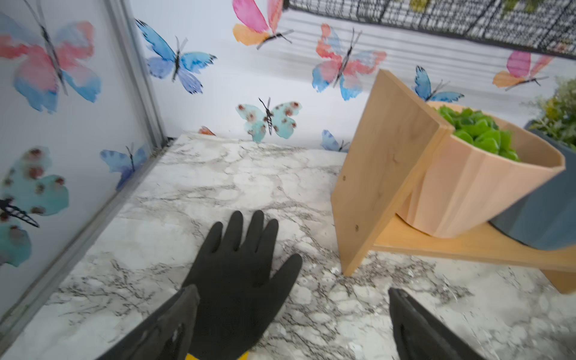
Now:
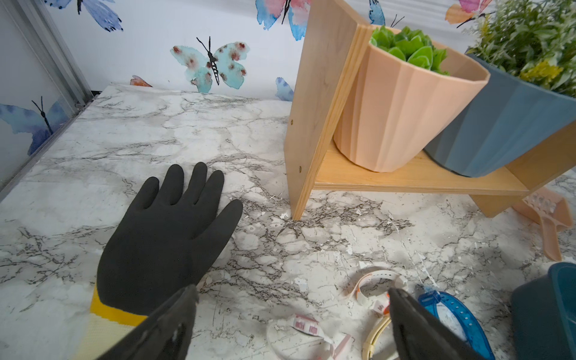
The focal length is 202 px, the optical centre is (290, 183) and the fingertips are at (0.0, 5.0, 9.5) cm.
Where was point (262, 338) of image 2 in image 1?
out of view
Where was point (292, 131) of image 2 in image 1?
[345, 187]
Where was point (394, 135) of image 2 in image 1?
[460, 208]
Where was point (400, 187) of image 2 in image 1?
[461, 255]
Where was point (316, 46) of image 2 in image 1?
[381, 123]
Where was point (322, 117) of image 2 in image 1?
[390, 190]
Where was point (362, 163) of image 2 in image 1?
[420, 227]
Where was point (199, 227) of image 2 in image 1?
[259, 276]
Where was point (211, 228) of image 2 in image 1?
[273, 279]
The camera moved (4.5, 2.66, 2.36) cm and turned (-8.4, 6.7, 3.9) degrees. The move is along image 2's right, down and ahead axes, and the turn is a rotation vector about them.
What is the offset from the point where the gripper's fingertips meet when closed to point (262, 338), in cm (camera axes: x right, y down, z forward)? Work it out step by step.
In image 1: out of view, so can't triangulate
Depth by eye ≈ 20.2 cm
Right of the camera ≈ -2.8 cm
Down from the camera ≈ 14.6 cm
From the fingertips = (right, down, depth) - fingertips = (-2.8, 14.6, 20.2) - (0.0, 5.0, 9.5) = (-2.8, 9.6, 10.7) cm
Would the fingertips close on that exact spot? no
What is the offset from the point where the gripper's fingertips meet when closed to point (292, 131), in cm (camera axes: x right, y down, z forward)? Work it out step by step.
In image 1: (345, 187)
Lens distortion: small
With the camera's turn undone = (345, 187) rotated by (8.4, -6.7, -3.9) degrees = (320, 155)
Parallax in x = 320 - 292 = 28 px
Pixels from centre = 320 - 290 = 30 px
Depth = (focal length · move right - pixels from centre · move ahead) / parallax = (202 · 4.5 - 30 · 2.36) / 28 = (909 - 70.8) / 28 = 838.2 / 28 = 29.9 cm
Right of the camera ≈ 0.3 cm
Down from the camera ≈ -7.1 cm
From the fingertips = (right, down, depth) - fingertips = (0.3, -7.1, 29.9) - (0.0, 5.0, 9.5) = (0.3, -12.1, 20.4) cm
Would the fingertips close on that exact spot? no
